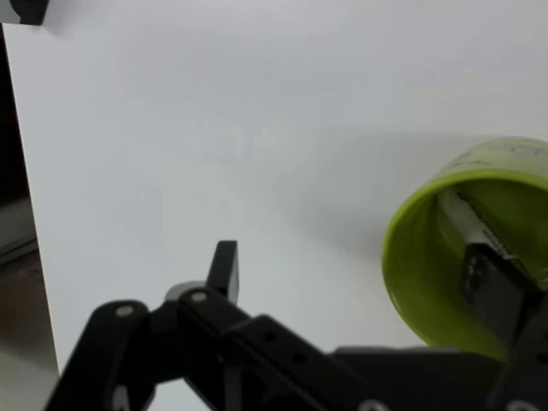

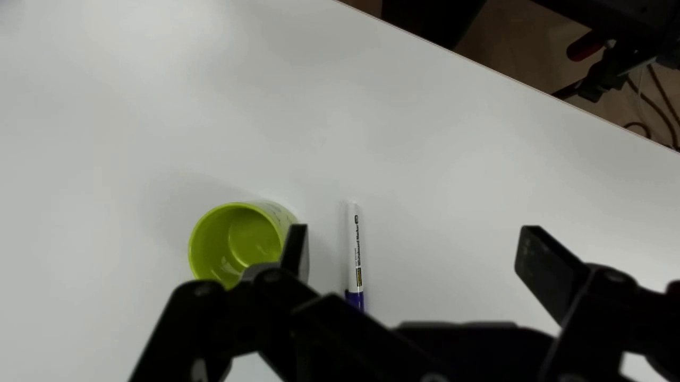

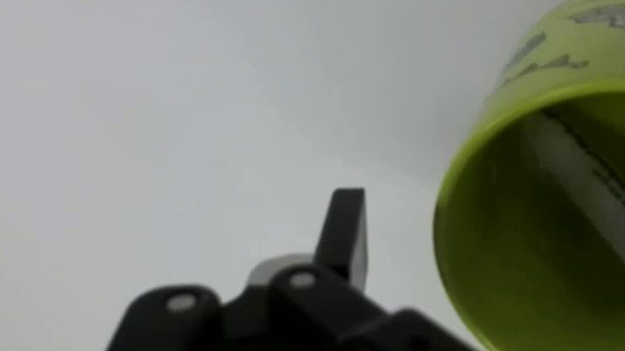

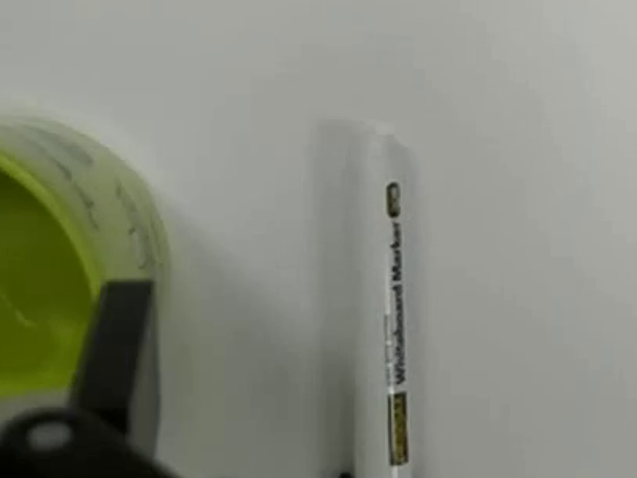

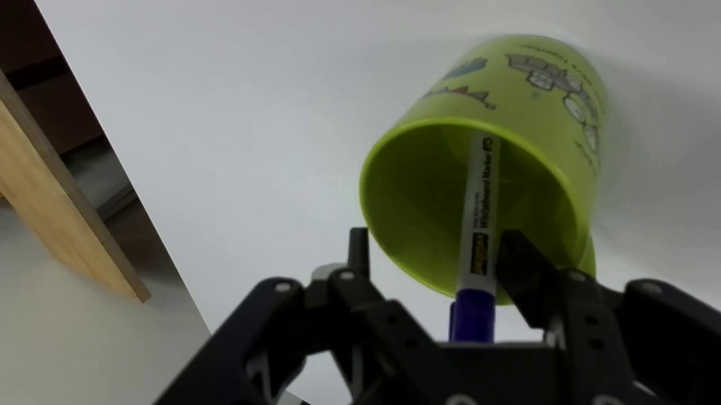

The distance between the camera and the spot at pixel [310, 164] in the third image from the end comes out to 12.8 in.
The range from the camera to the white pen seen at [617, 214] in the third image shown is 6.8 in.
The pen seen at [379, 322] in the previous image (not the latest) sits 12.1 in from the camera.
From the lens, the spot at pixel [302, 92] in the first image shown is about 11.3 in away.
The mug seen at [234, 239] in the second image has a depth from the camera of 16.5 in.
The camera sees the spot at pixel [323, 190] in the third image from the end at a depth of 12.9 in.
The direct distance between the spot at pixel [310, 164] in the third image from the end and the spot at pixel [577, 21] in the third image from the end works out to 6.7 in.
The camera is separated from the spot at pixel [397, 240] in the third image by 12.4 in.
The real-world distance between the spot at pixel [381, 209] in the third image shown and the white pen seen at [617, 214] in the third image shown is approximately 5.8 in.
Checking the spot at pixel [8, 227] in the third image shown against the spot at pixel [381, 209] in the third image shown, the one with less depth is the spot at pixel [381, 209] in the third image shown.
